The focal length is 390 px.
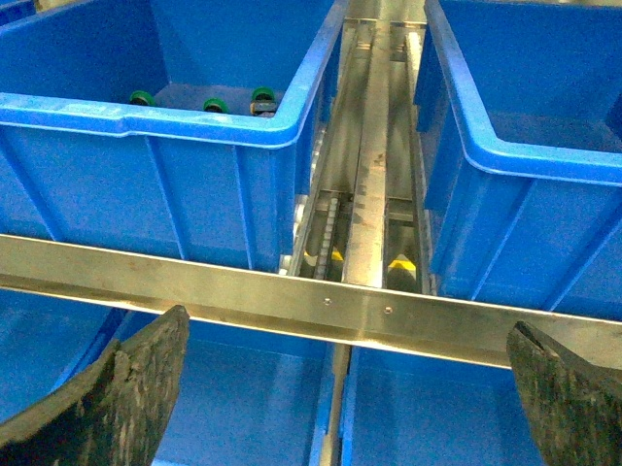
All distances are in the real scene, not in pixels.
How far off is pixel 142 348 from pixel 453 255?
0.283 meters

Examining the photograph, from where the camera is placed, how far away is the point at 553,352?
0.085 m

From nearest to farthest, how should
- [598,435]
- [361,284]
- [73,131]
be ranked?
[598,435] → [73,131] → [361,284]

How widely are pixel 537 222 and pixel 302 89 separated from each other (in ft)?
0.658

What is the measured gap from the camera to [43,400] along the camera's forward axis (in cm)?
6.8

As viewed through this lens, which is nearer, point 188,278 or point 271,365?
point 188,278

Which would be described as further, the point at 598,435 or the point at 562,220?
the point at 562,220

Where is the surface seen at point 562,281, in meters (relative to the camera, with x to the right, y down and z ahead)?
(0.202, 0.035, 0.309)

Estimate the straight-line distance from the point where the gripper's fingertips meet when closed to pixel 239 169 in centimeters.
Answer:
20.3

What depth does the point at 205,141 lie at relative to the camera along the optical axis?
26.0cm

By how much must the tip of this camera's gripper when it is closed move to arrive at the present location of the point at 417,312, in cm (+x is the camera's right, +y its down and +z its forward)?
(8.1, 4.1, 22.6)

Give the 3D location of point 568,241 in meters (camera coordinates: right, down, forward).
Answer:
(0.188, 0.002, 0.281)

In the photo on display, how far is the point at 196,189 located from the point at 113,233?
0.381 feet

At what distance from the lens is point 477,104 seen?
11.45 inches

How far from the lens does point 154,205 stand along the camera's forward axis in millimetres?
326

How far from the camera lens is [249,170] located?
0.933 ft

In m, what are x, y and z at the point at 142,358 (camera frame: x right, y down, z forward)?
(-0.035, 0.025, 0.079)

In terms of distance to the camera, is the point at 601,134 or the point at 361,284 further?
the point at 601,134

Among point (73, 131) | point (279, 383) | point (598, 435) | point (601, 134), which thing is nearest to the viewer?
point (598, 435)

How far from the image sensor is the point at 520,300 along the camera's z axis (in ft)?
1.099

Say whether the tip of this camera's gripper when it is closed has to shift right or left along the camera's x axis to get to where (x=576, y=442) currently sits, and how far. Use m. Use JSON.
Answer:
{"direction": "right", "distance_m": 0.046}

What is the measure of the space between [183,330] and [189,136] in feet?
0.627

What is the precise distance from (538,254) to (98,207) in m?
0.367

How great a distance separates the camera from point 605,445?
7.3 cm

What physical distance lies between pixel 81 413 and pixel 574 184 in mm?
285

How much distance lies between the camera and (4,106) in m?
0.267

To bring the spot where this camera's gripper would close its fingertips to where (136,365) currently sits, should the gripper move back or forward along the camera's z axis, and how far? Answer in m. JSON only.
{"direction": "back", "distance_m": 0.025}
